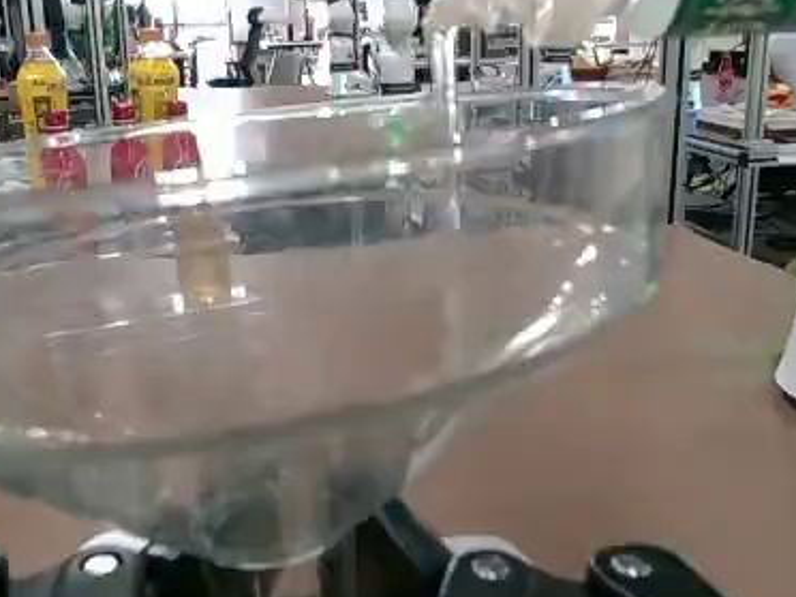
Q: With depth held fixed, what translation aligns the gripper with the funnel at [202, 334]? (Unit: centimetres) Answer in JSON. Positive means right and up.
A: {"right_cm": -0.8, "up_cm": 4.6}
